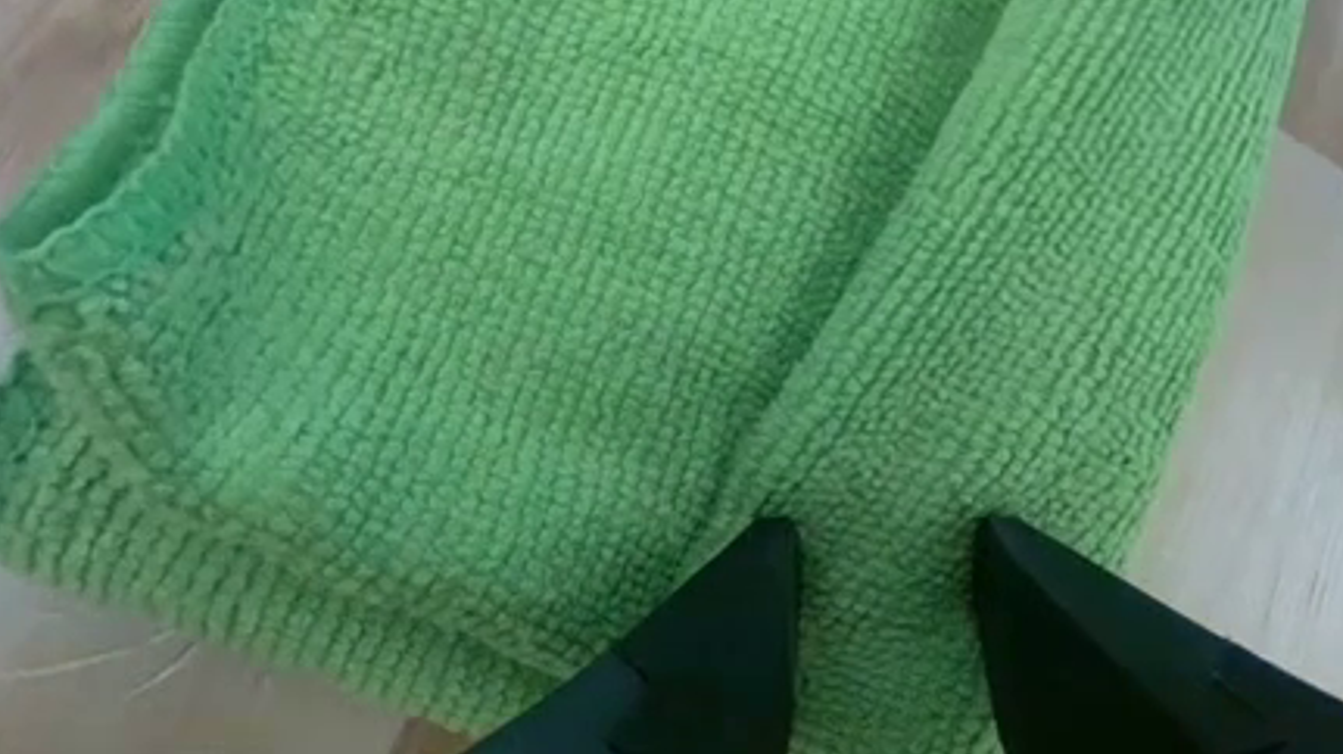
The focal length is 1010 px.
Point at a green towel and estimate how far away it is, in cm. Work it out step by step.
Pixel: (643, 197)
Edges: (154, 23), (1190, 373)
Size in the image = sqrt((1190 - 154)^2 + (373 - 23)^2) = 1094 px
Real size: about 11.7 cm
Depth = focal length * real size / size in the image = 1010 * 11.7 / 1094 = 10.8 cm
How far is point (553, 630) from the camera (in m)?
0.10
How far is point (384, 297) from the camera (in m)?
0.10
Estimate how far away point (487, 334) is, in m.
0.11
